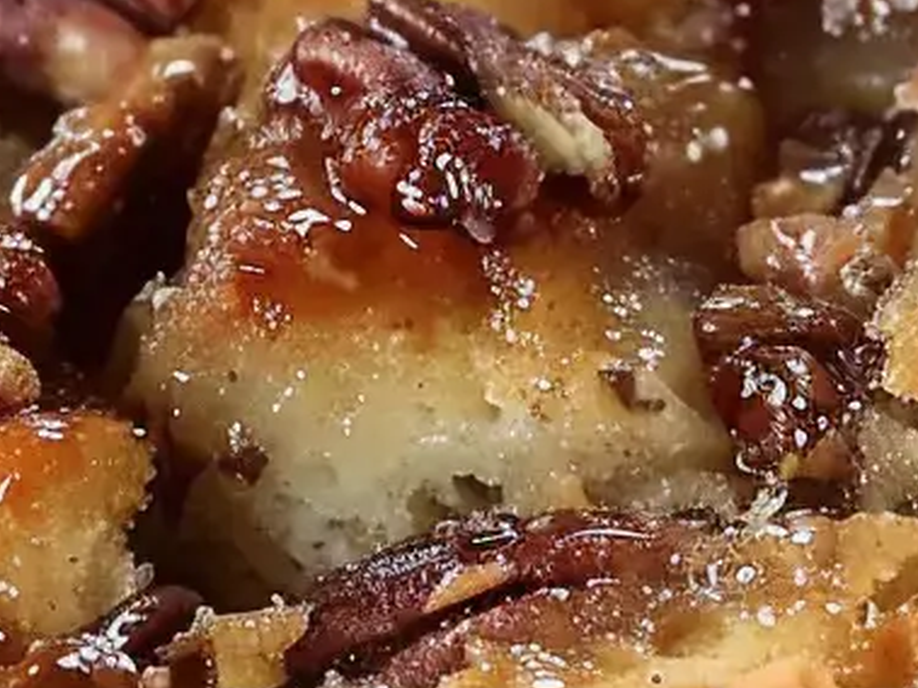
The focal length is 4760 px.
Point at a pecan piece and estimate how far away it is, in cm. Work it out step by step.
Position in the image: (468, 582)
Opposite edges: (289, 645), (672, 526)
Apparent span = sqrt((672 - 289)**2 + (645 - 526)**2) = 401 px
Real span ~ 3.0 cm
Distance from the camera = focal length * real span / apparent span = 4760 * 3.0 / 401 = 35.6 cm
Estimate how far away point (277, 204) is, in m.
0.381
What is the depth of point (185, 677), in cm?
36.0
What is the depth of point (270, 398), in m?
0.375
